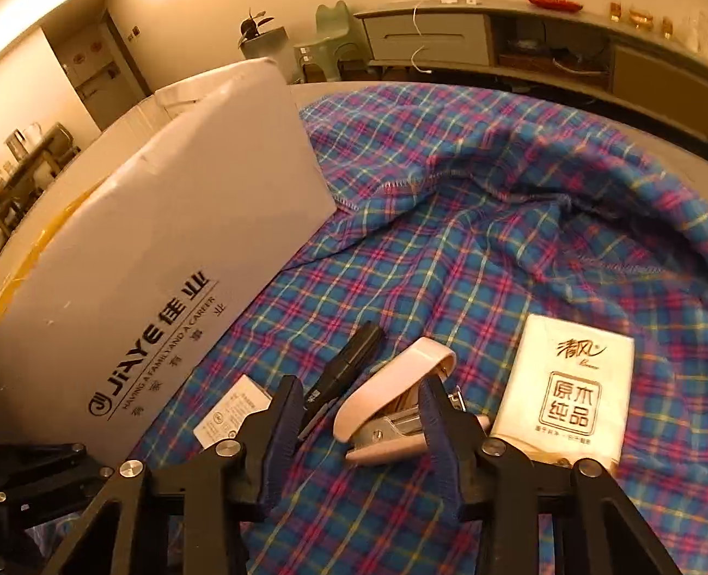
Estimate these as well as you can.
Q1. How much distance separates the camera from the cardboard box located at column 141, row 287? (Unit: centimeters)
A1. It's about 14.0 centimeters away.

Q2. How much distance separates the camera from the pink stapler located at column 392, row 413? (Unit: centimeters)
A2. It's about 12.7 centimeters away.

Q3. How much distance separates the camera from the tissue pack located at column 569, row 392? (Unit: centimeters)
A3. It's about 10.2 centimeters away.

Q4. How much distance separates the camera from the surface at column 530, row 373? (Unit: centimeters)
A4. It's about 11.4 centimeters away.

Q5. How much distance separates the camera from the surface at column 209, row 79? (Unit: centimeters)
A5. It's about 18.9 centimeters away.

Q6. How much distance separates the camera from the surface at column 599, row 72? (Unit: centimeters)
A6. It's about 79.4 centimeters away.

